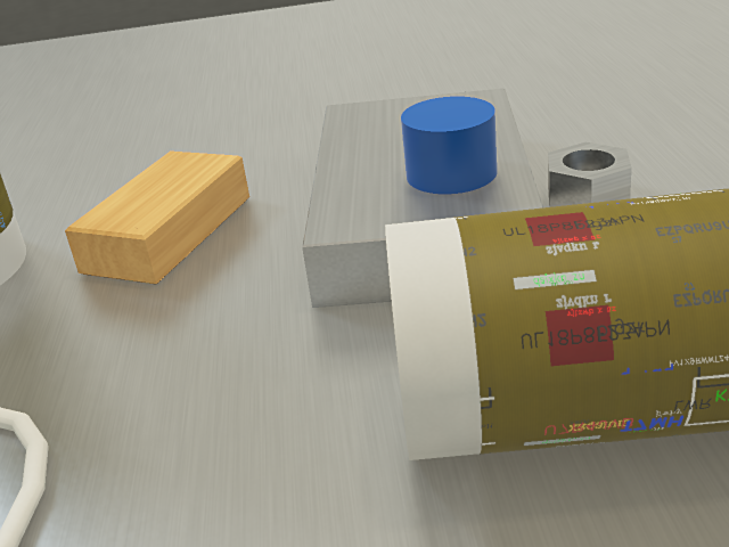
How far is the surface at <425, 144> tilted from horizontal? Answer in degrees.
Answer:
90
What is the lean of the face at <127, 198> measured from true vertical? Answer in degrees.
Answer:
90
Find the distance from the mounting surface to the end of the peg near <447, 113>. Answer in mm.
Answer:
20
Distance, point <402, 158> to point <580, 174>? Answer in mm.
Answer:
57
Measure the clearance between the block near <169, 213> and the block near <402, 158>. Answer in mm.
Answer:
29
